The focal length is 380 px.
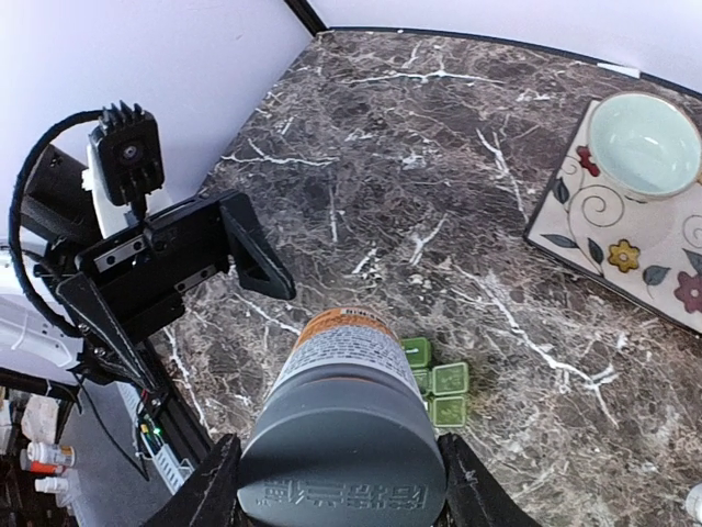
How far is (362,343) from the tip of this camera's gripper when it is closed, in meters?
0.045

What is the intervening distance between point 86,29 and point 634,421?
0.897m

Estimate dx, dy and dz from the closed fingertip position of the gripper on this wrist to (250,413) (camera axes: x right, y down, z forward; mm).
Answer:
(-114, 137, 350)

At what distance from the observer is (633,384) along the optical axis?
0.252m

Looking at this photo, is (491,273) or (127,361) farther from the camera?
(491,273)

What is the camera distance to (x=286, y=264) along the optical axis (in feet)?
1.647

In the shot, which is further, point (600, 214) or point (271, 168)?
point (271, 168)

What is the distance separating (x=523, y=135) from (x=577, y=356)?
0.843ft

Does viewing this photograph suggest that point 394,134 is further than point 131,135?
Yes

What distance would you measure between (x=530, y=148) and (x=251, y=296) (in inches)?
16.04

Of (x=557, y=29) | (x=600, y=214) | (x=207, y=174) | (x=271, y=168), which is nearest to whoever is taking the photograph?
(x=600, y=214)

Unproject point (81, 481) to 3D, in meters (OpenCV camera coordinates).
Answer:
(-0.565, 0.473, 0.591)

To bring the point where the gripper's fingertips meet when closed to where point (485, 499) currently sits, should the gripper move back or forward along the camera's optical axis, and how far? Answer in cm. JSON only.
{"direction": "back", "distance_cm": 3.2}

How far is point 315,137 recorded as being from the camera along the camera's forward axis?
57.0 cm

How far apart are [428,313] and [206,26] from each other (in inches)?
25.79

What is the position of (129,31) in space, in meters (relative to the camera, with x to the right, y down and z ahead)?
(-0.372, -0.411, 0.504)

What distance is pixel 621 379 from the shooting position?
260 mm

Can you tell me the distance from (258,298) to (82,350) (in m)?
0.275

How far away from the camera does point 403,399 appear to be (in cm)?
9.5

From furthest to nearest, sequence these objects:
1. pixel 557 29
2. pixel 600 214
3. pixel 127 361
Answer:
pixel 557 29, pixel 600 214, pixel 127 361

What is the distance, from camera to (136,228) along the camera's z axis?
213 mm

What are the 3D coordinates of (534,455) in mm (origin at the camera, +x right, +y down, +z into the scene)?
(174, 171, 277)

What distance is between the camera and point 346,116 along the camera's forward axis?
55.2 cm

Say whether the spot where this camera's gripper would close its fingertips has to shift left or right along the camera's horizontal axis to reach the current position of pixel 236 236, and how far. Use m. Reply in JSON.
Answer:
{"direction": "left", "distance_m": 0.066}

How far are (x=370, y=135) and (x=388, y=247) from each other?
182 millimetres

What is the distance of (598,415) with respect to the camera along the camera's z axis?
260mm

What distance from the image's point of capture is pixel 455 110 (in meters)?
0.454
